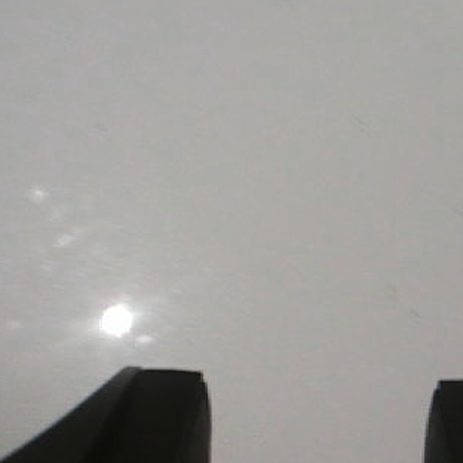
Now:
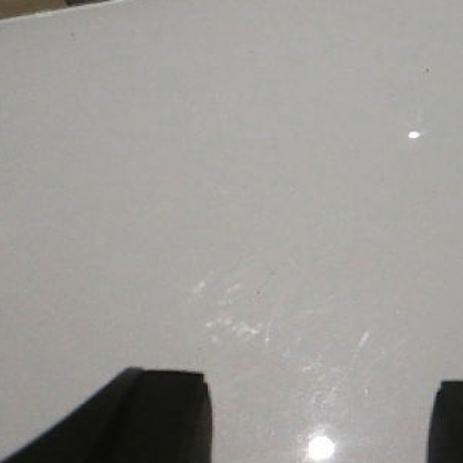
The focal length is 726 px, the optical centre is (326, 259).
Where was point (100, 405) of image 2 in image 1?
on the gripper
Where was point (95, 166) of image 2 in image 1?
out of view
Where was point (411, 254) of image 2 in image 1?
out of view
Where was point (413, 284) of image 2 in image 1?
out of view
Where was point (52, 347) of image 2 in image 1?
out of view
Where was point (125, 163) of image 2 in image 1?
out of view
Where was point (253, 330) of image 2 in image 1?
out of view
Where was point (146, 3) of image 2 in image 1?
out of view
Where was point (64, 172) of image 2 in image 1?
out of view
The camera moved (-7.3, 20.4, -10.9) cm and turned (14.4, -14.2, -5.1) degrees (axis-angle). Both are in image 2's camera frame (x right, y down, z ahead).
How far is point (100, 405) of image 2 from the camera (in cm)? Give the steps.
Match in image 1: it moves with the camera, so can't triangulate
Depth ≈ 10.2 cm
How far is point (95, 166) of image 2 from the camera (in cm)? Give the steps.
Match in image 1: out of view, so can't triangulate
Depth ≈ 59.5 cm
